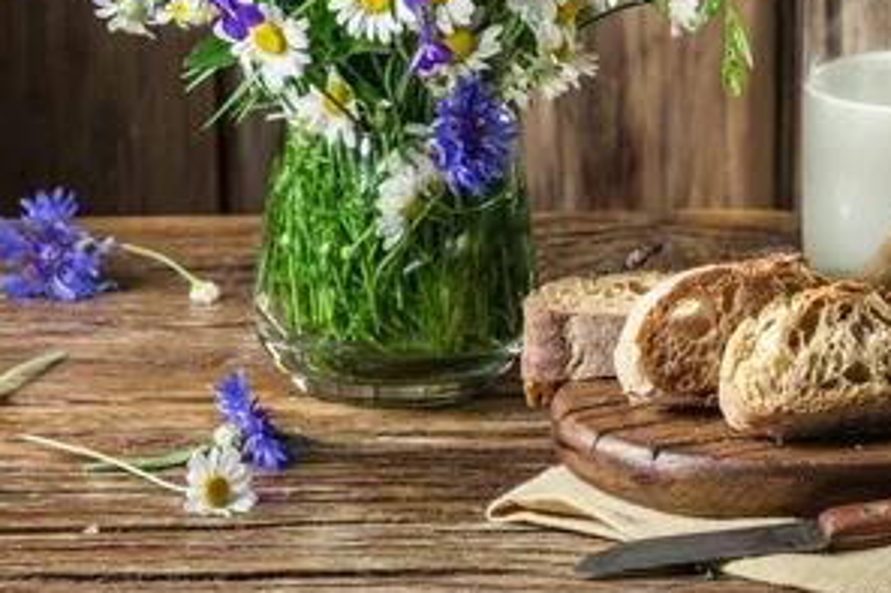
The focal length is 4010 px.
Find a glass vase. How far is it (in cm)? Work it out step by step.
Pixel: (389, 281)
Edge pixels: (266, 230), (519, 332)
Apparent span = √((519 - 266)² + (332 - 230)²) = 273 px
True span ≈ 9.5 cm
Distance from the camera = focal length × true span / apparent span = 4010 × 9.5 / 273 = 139.5 cm
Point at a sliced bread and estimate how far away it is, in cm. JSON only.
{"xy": [850, 365], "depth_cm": 130.3}
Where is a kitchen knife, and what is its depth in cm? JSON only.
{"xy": [886, 528], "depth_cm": 127.0}
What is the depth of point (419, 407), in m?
1.41
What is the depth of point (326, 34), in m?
1.36
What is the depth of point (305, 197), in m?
1.39
